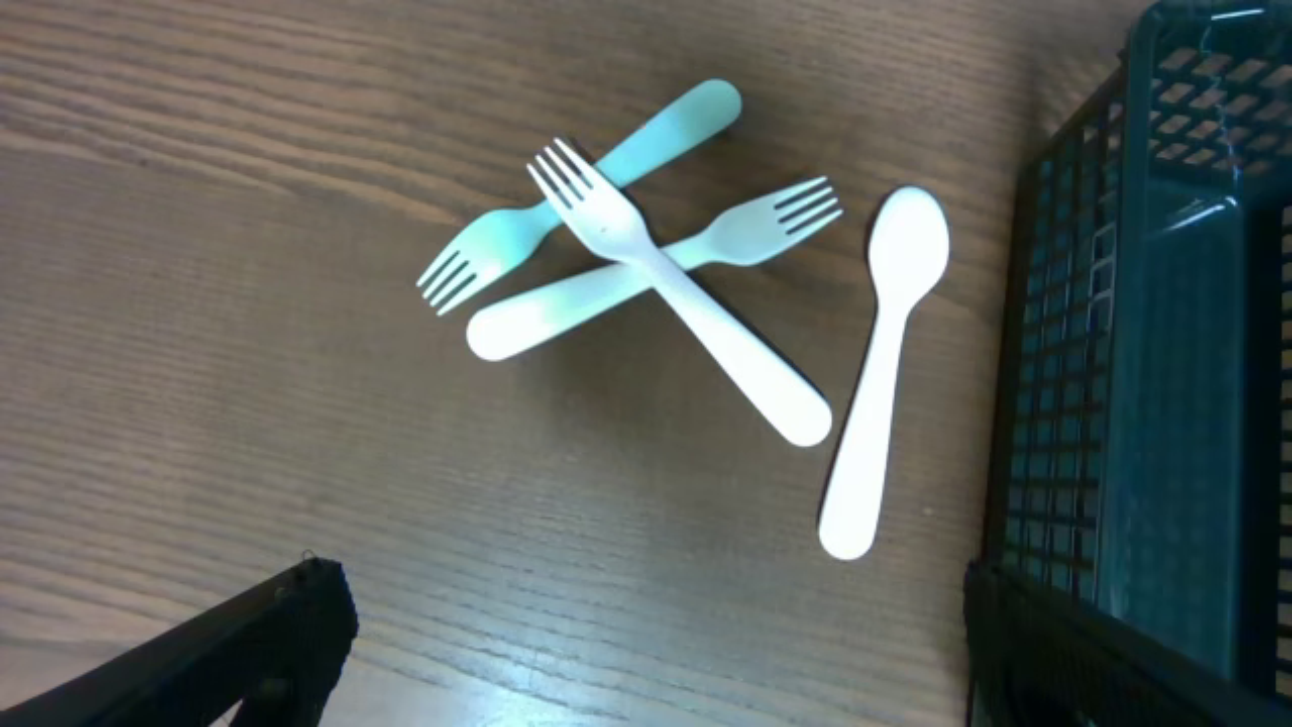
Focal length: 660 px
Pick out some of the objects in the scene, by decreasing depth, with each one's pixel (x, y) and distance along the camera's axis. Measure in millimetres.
white plastic spoon: [909, 241], 279 mm
white plastic fork: [756, 231], 278 mm
white plastic fork: [590, 206], 271 mm
light teal plastic fork: [499, 241], 267 mm
dark green plastic basket: [1141, 473], 267 mm

